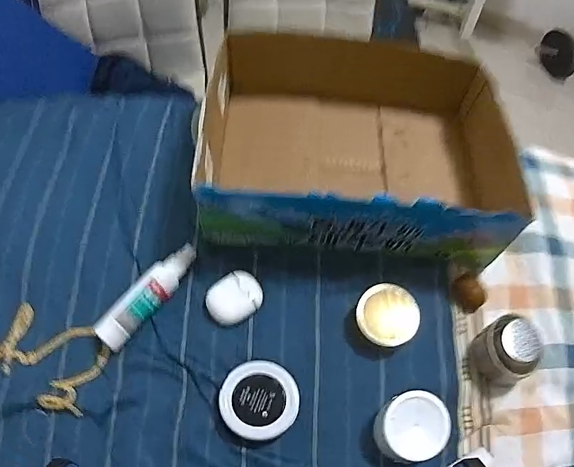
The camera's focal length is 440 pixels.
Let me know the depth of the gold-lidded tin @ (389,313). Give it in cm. 41.7
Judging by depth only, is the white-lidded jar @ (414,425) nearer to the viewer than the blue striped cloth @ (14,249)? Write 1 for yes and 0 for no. 1
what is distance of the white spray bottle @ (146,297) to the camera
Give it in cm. 40.7
